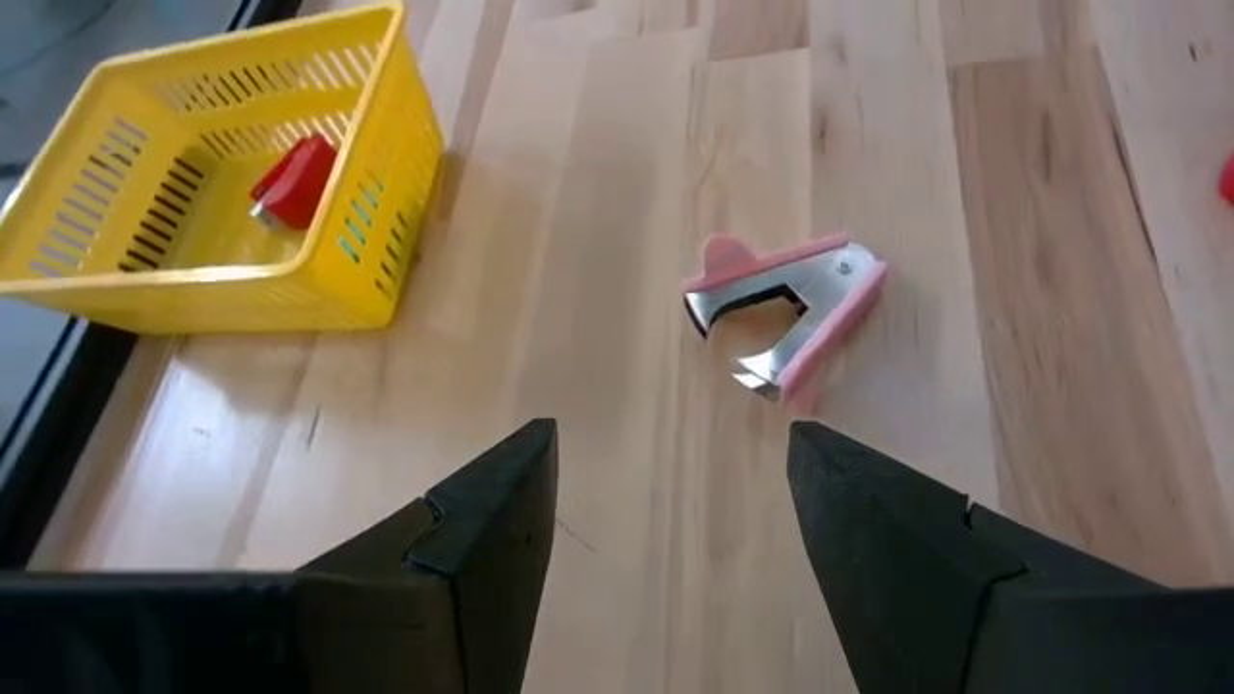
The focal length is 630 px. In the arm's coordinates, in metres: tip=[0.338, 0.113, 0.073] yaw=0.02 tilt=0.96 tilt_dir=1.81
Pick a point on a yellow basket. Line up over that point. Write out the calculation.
Yellow basket: at (139, 251)
Spot straight below the gripper: (736, 558)
Offset right in the image ~ -0.236 m
Offset up in the image ~ 0.139 m
Image right, in the arm's axes = (cos(yaw), sin(yaw)) = (cos(0.02), sin(0.02)) = (1.000, 0.020)
Image up, in the arm's axes = (-sin(yaw), cos(yaw)) = (-0.020, 1.000)
Move = offset right * image right + offset up * image up = -0.236 * (1.000, 0.020) + 0.139 * (-0.020, 1.000) = (-0.239, 0.134) m
New position = tip + move = (0.338, 0.113) + (-0.239, 0.134) = (0.099, 0.247) m
Length of the move = sqrt((-0.239)**2 + 0.134**2) = 0.274 m
Already lined up (within 0.02 m)? 0.274 >= 0.02, so no
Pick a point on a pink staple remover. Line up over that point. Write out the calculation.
Pink staple remover: at (824, 276)
Spot straight below the gripper: (736, 558)
Offset right in the image ~ 0.035 m
Offset up in the image ~ 0.070 m
Image right, in the arm's axes = (cos(yaw), sin(yaw)) = (cos(0.02), sin(0.02)) = (1.000, 0.020)
Image up, in the arm's axes = (-sin(yaw), cos(yaw)) = (-0.020, 1.000)
Move = offset right * image right + offset up * image up = 0.035 * (1.000, 0.020) + 0.070 * (-0.020, 1.000) = (0.034, 0.071) m
New position = tip + move = (0.338, 0.113) + (0.034, 0.071) = (0.372, 0.184) m
Length of the move = sqrt(0.034**2 + 0.071**2) = 0.079 m
Already lined up (within 0.02 m)? 0.079 >= 0.02, so no
